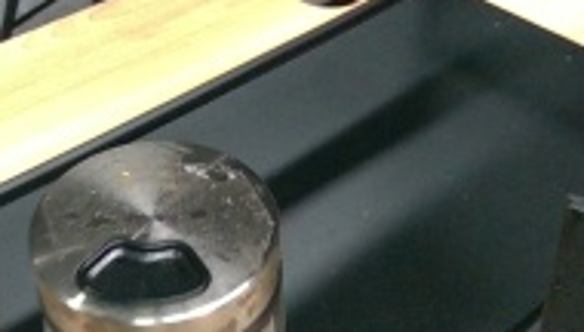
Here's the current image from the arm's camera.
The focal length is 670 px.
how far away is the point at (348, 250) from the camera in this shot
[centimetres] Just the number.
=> 28.4
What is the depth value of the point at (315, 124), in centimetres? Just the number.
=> 35.0
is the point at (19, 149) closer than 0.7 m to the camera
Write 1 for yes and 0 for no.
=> 1
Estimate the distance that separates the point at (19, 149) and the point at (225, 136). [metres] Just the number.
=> 0.108
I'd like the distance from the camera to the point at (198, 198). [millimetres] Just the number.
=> 142
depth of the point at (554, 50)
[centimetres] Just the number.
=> 41.3
